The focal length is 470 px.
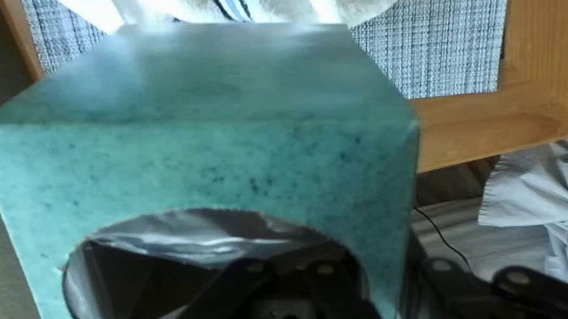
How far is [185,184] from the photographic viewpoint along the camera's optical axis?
0.120 m

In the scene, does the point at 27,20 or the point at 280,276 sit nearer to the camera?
the point at 280,276

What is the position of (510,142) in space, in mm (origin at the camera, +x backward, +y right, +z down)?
(-388, 190, -14)

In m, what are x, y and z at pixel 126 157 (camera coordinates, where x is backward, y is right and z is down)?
(-0.115, -0.038, 0.000)

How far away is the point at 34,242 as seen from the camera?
123 millimetres

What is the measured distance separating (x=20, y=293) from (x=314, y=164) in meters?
0.361

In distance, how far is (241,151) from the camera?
0.115 meters

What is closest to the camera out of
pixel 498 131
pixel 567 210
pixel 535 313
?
pixel 535 313

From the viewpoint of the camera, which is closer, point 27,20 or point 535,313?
point 535,313

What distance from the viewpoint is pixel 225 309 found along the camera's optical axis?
105 millimetres

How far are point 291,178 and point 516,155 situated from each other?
617 mm

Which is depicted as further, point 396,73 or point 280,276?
point 396,73

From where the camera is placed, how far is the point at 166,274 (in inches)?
5.88

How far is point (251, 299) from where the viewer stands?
110mm

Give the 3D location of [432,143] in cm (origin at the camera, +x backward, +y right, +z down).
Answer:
(-38.2, 12.2, -1.3)

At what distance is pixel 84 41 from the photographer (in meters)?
0.328

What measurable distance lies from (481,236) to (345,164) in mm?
602

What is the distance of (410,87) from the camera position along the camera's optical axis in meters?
0.360

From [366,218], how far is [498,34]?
28.7 centimetres

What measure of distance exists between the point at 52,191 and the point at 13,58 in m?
0.286

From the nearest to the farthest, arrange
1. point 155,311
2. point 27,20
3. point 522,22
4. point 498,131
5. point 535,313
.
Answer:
point 535,313 < point 155,311 < point 27,20 < point 522,22 < point 498,131

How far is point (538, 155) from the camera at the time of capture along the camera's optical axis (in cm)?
62.4

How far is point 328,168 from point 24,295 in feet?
1.202
